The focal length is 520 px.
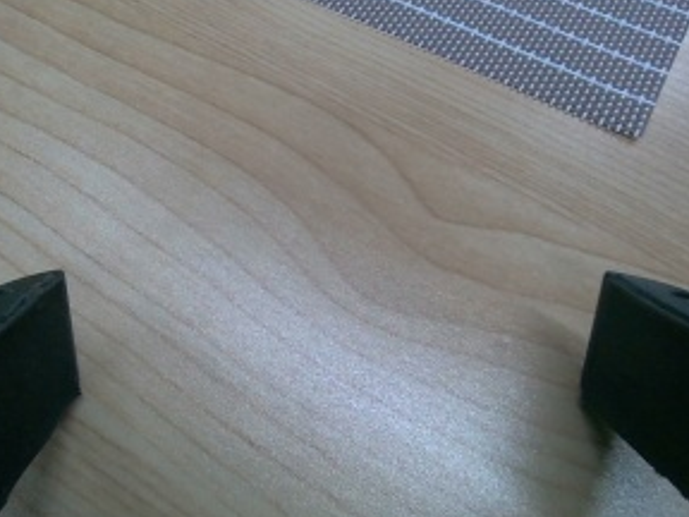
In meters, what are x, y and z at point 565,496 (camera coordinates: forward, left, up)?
(0.092, -0.037, -0.040)

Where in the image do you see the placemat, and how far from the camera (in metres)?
(541, 34), 0.143 metres

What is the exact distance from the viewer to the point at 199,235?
0.107m

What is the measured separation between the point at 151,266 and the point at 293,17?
0.262 ft

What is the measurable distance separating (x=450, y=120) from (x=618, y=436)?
74 mm

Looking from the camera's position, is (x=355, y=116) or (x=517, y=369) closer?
(x=517, y=369)

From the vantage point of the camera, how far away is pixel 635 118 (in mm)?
133

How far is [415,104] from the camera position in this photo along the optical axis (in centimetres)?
12.9

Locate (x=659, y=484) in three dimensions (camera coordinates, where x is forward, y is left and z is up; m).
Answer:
(0.095, -0.053, -0.039)

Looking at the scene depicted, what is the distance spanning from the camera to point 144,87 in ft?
0.405

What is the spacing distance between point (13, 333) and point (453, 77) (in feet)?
0.372

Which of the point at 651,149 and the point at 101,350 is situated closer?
the point at 101,350

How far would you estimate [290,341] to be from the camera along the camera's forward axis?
9.9 cm

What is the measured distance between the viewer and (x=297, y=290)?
10.4 centimetres

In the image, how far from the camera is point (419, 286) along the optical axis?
0.107m

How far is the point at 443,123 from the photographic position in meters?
0.127

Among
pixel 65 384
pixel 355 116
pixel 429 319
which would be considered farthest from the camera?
pixel 355 116

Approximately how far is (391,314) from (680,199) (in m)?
0.072
